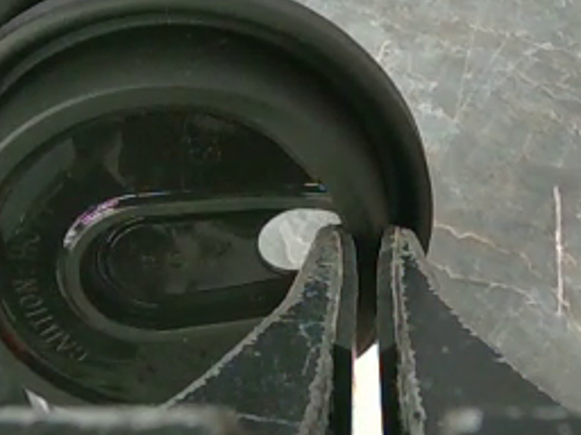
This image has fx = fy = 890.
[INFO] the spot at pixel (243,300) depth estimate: 6.3 inches
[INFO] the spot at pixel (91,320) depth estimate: 6.3 inches
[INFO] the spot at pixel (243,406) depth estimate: 3.2 inches
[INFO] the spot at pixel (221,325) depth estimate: 6.3 inches
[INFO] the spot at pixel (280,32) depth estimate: 5.6 inches
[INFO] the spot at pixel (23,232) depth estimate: 6.0 inches
